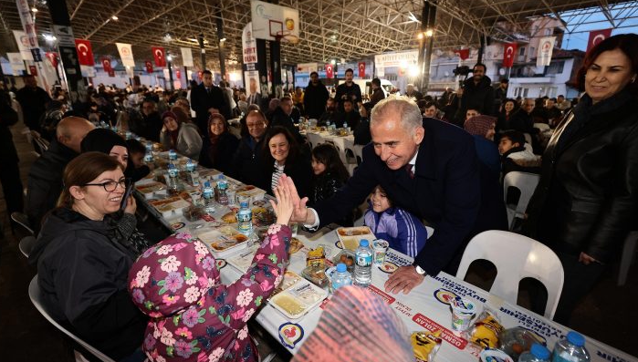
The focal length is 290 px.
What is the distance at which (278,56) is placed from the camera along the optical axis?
35.2ft

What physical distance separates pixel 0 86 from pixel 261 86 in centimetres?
2304

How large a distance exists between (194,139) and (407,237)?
4.75 m

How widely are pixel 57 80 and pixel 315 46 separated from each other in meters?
19.8

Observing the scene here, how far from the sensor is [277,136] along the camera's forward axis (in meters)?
3.53

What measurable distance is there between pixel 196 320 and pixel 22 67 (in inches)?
1265

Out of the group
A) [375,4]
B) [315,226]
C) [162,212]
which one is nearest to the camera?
[315,226]

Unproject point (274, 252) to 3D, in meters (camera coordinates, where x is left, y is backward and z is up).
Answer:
(0.24, -1.56, -0.39)

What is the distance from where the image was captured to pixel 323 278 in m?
1.82

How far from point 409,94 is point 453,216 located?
1014cm

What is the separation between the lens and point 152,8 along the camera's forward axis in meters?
17.2

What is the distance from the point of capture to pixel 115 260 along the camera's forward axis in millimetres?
1622

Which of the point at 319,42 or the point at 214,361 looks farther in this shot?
the point at 319,42

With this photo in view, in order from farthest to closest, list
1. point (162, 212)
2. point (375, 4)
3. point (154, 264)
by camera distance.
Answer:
point (375, 4) → point (162, 212) → point (154, 264)

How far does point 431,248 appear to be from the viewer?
1.86 meters

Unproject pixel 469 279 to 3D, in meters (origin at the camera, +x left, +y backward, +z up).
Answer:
(-1.84, -3.47, -1.21)

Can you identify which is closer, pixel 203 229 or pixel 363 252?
pixel 363 252

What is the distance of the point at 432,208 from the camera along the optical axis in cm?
207

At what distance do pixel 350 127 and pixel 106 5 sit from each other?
17.9 metres

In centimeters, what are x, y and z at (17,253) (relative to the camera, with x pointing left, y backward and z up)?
(418, -407, -101)

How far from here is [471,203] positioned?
185cm

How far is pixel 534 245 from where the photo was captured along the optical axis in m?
1.87

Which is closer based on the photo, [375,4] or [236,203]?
[236,203]
